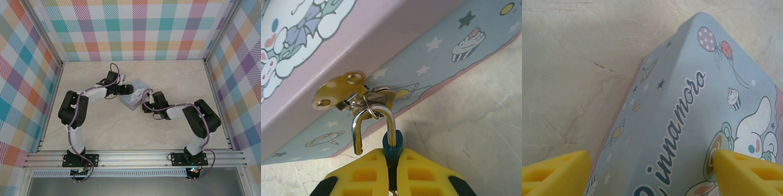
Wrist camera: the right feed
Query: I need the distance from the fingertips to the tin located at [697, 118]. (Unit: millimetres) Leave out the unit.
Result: 35
